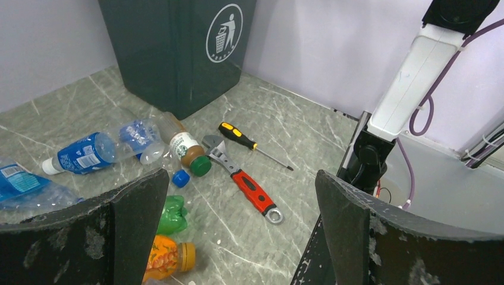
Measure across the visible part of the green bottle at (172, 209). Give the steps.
Physical size ≈ 5.9 cm
Edge pixels: (172, 195), (172, 234)
Size in the image = 234 - 195 = 39 px
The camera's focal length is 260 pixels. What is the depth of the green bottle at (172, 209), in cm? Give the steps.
Depth = focal length · physical size / size in the image = 260 · 5.9 / 39 = 39.3 cm
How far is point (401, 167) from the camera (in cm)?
63.0
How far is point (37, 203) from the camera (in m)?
0.396
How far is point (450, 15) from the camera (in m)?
0.315
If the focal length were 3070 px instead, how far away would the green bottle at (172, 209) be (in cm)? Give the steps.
Depth = focal length · physical size / size in the image = 3070 · 5.9 / 39 = 464.4 cm
